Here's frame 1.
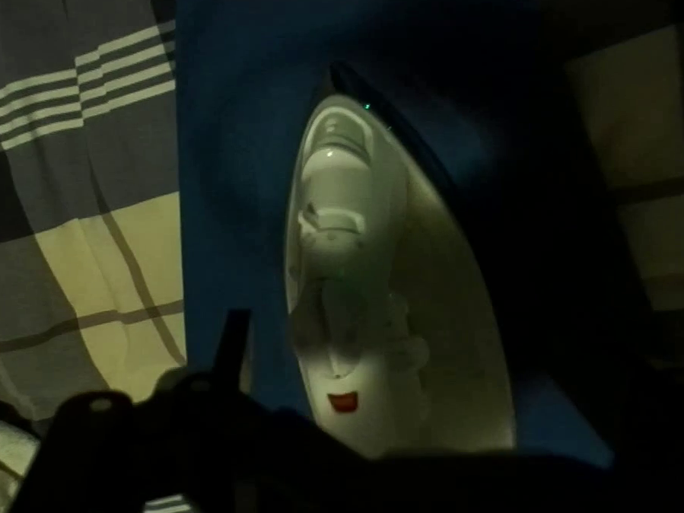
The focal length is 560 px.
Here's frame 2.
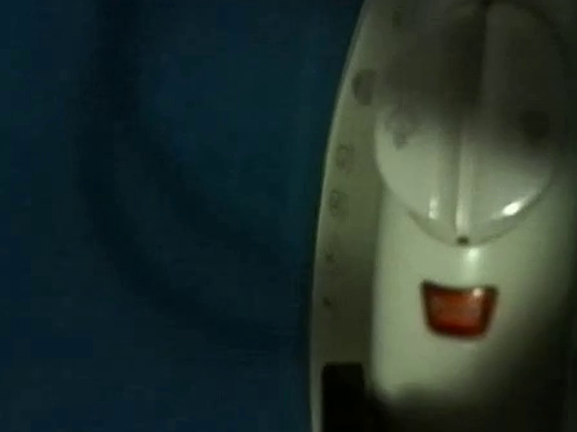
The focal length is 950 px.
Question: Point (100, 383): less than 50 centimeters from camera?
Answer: yep

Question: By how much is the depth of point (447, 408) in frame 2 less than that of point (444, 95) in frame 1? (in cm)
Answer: 13.5 centimeters

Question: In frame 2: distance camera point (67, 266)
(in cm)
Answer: 30.8 centimeters

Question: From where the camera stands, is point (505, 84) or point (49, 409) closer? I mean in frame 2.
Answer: point (505, 84)

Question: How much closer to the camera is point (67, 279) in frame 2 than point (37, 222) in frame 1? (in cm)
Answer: 6.9 centimeters

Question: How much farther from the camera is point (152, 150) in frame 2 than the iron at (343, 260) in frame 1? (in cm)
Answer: 8.6 centimeters

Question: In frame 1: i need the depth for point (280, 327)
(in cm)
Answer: 34.4 centimeters

